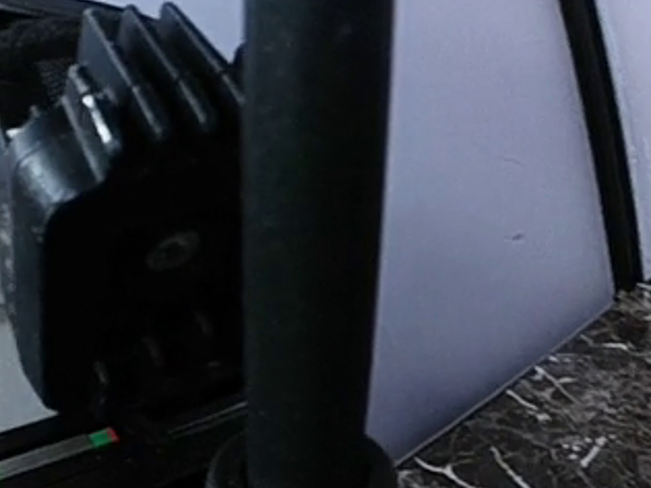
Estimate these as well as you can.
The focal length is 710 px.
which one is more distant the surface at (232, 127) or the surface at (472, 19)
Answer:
the surface at (472, 19)
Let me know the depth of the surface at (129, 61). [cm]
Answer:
7.2 cm
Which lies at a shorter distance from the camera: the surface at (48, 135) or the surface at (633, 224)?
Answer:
the surface at (48, 135)
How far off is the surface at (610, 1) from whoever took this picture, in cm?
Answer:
67.6 cm
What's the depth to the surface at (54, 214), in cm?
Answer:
6.4 cm
